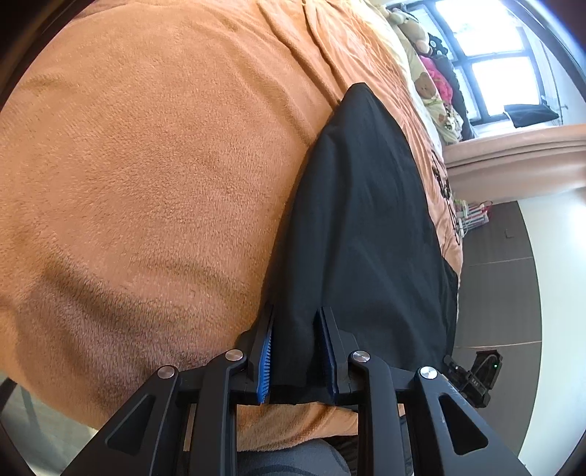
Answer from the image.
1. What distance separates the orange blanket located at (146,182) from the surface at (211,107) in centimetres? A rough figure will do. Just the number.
6
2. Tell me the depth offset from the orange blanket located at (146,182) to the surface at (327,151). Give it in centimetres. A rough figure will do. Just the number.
8
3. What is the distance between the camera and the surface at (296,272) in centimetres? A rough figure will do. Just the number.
12
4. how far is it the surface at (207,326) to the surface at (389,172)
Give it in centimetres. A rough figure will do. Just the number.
24
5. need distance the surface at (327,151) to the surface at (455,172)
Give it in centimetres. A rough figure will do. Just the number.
184
